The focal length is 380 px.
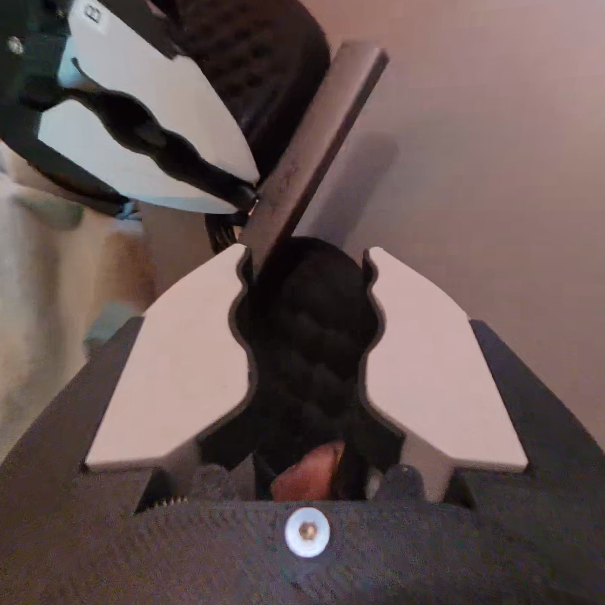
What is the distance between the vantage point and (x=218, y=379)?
0.257 feet

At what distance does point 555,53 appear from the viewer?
0.417ft

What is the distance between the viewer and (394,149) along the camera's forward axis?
16.1 cm

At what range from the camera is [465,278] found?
0.14 m

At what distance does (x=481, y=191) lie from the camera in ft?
0.46

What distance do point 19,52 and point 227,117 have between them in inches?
3.34

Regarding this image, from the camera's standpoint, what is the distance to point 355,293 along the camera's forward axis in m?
0.15

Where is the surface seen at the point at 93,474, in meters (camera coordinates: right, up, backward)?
(-0.033, -0.027, -0.063)

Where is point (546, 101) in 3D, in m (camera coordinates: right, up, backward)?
(0.088, 0.073, -0.128)

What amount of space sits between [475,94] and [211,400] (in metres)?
0.15

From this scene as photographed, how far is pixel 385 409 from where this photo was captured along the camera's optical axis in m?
0.07

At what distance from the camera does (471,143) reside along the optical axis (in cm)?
14.2

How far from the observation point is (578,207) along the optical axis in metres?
0.12

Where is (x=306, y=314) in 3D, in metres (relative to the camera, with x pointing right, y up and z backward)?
(0.002, -0.004, -0.159)

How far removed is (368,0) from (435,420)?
0.20 meters
